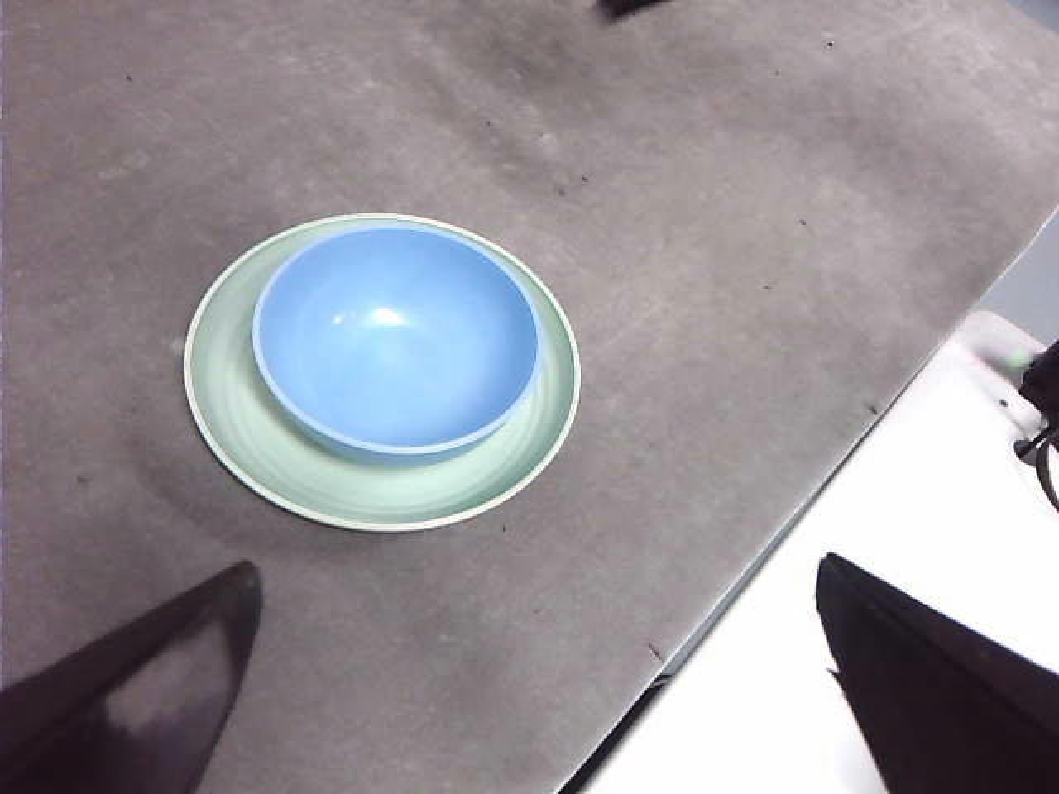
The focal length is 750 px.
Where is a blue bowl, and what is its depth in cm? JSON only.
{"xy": [399, 334], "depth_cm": 42.5}
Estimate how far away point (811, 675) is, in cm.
37.0
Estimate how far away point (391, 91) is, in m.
0.551
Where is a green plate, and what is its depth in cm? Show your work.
Location: (376, 497)
Edge pixels: (184, 373), (579, 373)
Size in pixels = 579 - 184 = 395 px
Actual size ≈ 20.2 cm
Distance from the camera = focal length · actual size / size in pixels = 750 · 20.2 / 395 = 38.4 cm
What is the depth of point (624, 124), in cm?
58.6
